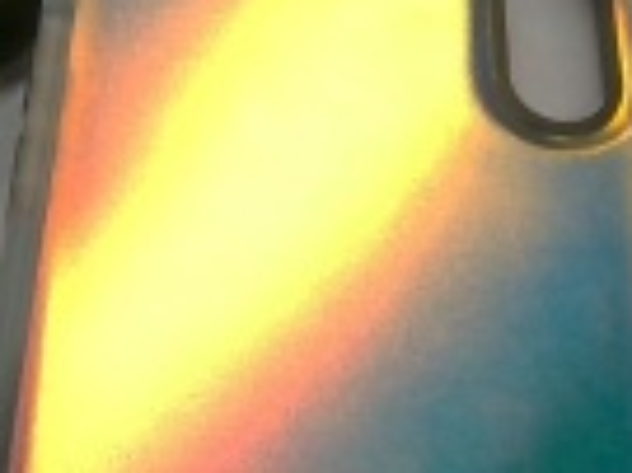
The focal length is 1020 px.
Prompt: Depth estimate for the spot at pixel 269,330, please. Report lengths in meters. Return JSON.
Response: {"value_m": 0.106}

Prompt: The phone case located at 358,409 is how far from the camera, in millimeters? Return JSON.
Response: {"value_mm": 103}

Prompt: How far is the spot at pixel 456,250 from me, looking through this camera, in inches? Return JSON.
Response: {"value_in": 4.5}

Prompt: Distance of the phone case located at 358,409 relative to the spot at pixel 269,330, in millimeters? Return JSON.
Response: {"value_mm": 12}

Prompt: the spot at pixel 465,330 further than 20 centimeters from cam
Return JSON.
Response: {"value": false}

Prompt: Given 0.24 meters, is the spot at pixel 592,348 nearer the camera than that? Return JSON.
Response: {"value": true}

